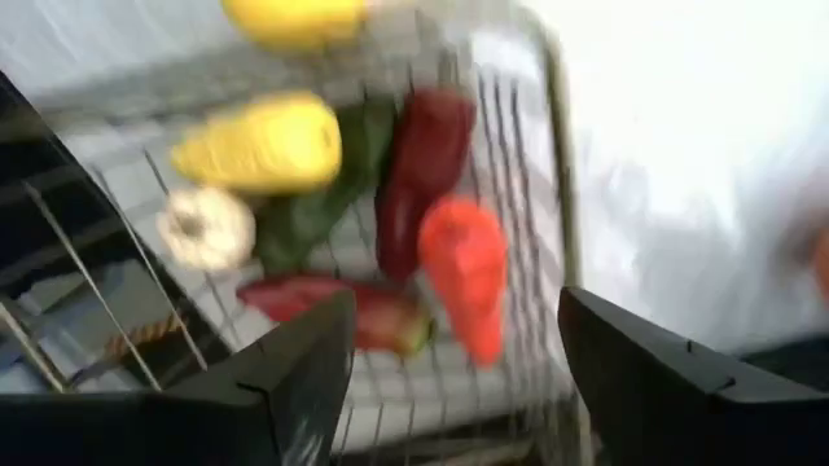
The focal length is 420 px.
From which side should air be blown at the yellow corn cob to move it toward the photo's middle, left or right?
Left.
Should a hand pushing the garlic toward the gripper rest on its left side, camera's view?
Yes.
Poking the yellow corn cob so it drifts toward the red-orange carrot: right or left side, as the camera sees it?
Left.
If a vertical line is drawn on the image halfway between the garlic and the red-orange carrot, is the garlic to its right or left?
Left.
